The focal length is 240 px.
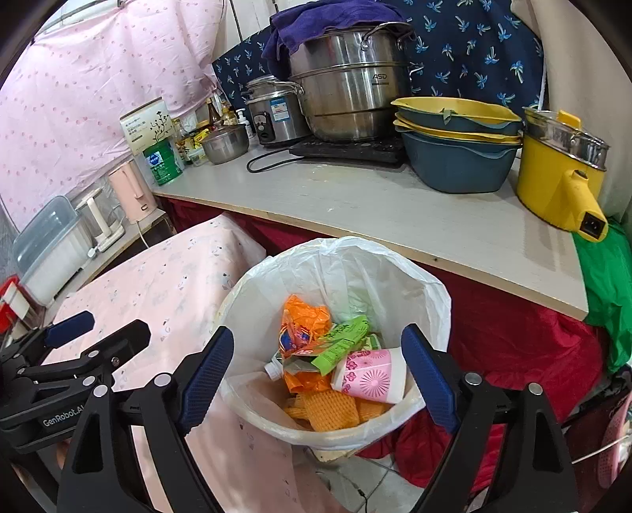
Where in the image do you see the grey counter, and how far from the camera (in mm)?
(356, 205), 360 mm

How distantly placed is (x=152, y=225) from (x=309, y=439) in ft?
2.816

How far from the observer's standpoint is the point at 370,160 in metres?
0.453

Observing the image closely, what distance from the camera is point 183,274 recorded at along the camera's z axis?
371mm

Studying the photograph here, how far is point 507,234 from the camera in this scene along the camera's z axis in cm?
25.0

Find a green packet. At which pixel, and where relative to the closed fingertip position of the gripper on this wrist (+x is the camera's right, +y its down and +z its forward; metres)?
(344, 343), offset (0.032, 0.061, 0.162)

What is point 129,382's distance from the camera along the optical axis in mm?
225

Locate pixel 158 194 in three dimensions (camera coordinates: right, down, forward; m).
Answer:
(-0.621, -0.278, 0.783)

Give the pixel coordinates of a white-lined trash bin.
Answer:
(419, 284)

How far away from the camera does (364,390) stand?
0.251m

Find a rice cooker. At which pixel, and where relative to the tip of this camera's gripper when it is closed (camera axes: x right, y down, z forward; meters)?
[273, 115], offset (-0.137, -0.494, 0.507)

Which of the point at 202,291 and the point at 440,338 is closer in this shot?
the point at 440,338

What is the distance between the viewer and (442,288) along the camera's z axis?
217 millimetres

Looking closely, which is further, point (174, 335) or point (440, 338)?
point (174, 335)

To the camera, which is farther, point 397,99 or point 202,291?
point 397,99

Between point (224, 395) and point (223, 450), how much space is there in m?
0.056

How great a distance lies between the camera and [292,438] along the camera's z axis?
154mm

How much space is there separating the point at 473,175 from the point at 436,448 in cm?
69.9

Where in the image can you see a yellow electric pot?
(561,178)

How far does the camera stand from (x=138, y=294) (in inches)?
14.34

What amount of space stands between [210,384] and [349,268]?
26.4 cm

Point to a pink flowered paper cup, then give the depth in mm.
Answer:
[371, 375], 259 mm

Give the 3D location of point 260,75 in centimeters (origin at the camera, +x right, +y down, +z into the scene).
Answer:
(-26.1, -86.1, 84.1)
